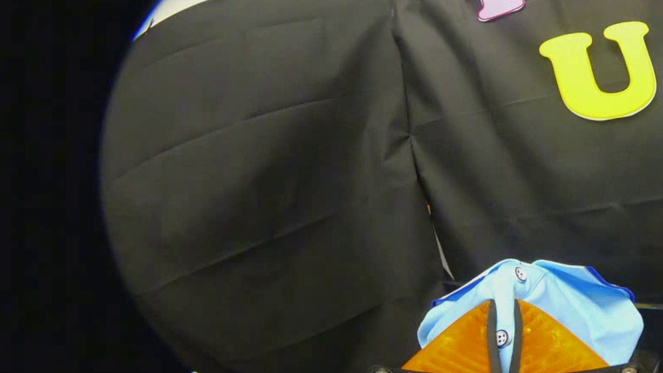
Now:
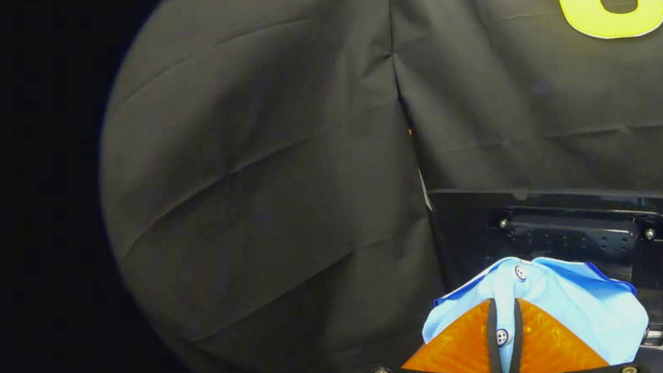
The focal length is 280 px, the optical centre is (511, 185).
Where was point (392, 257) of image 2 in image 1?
[413, 312]
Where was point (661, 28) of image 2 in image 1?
[652, 104]
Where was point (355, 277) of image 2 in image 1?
[380, 327]
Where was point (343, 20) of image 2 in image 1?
[362, 101]
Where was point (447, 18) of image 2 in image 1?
[457, 102]
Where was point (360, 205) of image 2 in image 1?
[386, 269]
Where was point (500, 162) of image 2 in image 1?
[507, 235]
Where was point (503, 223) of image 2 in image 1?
hidden
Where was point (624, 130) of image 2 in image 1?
[617, 206]
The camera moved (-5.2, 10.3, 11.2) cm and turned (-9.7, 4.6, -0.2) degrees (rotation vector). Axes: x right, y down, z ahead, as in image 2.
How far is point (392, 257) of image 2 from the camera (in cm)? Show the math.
In image 1: (413, 312)
Lens distortion: too large to triangulate
Depth by eye ≈ 71.0 cm
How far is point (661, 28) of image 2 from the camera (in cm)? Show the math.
In image 1: (652, 104)
Lens distortion: too large to triangulate
Depth by eye ≈ 53.5 cm
